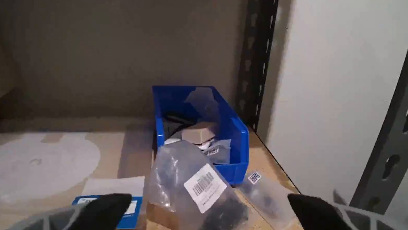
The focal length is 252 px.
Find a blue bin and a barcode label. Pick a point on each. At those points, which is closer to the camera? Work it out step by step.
Blue bin: pixel (234, 163), depth ≈ 31.4 cm
Barcode label: pixel (204, 209), depth ≈ 21.3 cm
Compare the depths: 21.3 < 31.4
Closer: barcode label
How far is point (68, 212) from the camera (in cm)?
8.1
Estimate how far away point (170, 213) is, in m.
0.264
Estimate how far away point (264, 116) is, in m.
0.518
